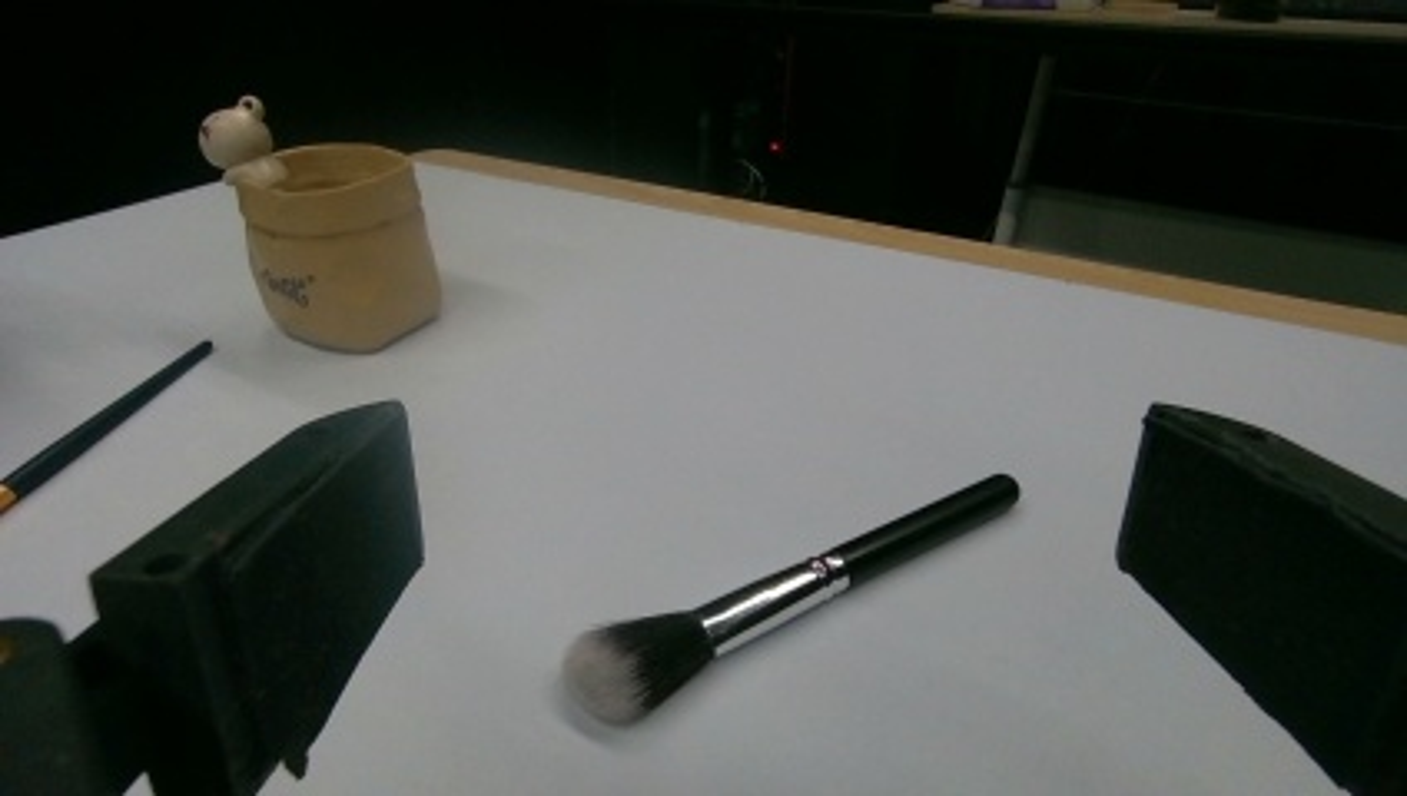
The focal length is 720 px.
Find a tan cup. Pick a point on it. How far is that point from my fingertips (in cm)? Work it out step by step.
Where the fingertips would meet: pixel (758, 453), depth ≈ 11.2 cm
Tan cup: pixel (333, 223), depth ≈ 29.8 cm
Forward = object depth - fingertip depth = 29.8 - 11.2 = 18.6 cm
Right of the fingertips ≈ -16.1 cm
Down from the fingertips ≈ -8.2 cm
Distance = sqrt(forward^2 + right^2 + down^2) = sqrt(18.6^2 + (-16.1)^2 + (-8.2)^2) = 25.9 cm
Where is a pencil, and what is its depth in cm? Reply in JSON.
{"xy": [54, 456], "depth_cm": 26.2}
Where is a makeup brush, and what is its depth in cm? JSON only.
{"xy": [632, 658], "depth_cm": 17.1}
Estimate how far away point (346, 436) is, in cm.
7.8
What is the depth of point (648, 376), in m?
0.312
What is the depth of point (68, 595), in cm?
21.3
